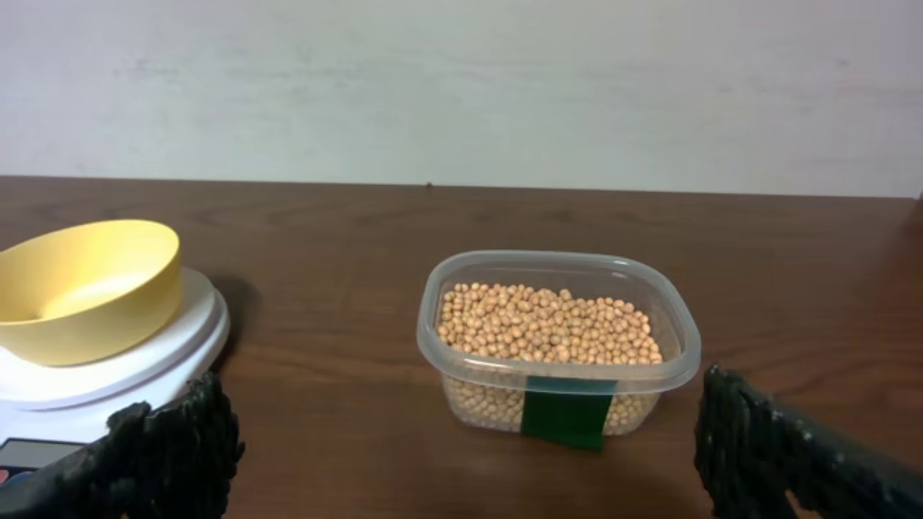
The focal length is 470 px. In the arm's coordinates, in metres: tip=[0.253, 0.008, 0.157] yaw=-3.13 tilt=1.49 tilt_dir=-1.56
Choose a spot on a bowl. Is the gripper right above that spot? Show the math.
Bowl: at (91, 280)
Spot straight below the gripper: below the image
Offset right in the image ≈ -0.269 m
Offset up in the image ≈ 0.217 m
Image right, in the arm's axes = (cos(yaw), sin(yaw)) = (cos(-3.13), sin(-3.13)) = (-1.000, -0.012)
Image up, in the arm's axes = (-sin(yaw), cos(yaw)) = (0.012, -1.000)
Move = offset right * image right + offset up * image up = -0.269 * (-1.000, -0.012) + 0.217 * (0.012, -1.000) = (0.272, -0.214) m
Target = tip + move = (0.253, 0.008) + (0.272, -0.214) = (0.525, -0.206) m
Distance to move = sqrt(0.272^2 + (-0.214)^2) = 0.346 m
Lined up (within 0.02 m)? 0.346 >= 0.02, so no
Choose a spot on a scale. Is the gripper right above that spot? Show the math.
Scale: at (59, 401)
Spot straight below the gripper: below the image
Offset right in the image ≈ -0.237 m
Offset up in the image ≈ 0.130 m
Image right, in the arm's axes = (cos(yaw), sin(yaw)) = (cos(-3.13), sin(-3.13)) = (-1.000, -0.012)
Image up, in the arm's axes = (-sin(yaw), cos(yaw)) = (0.012, -1.000)
Move = offset right * image right + offset up * image up = -0.237 * (-1.000, -0.012) + 0.130 * (0.012, -1.000) = (0.239, -0.127) m
Target = tip + move = (0.253, 0.008) + (0.239, -0.127) = (0.492, -0.119) m
Distance to move = sqrt(0.239^2 + (-0.127)^2) = 0.271 m
Lined up (within 0.02 m)? 0.271 >= 0.02, so no
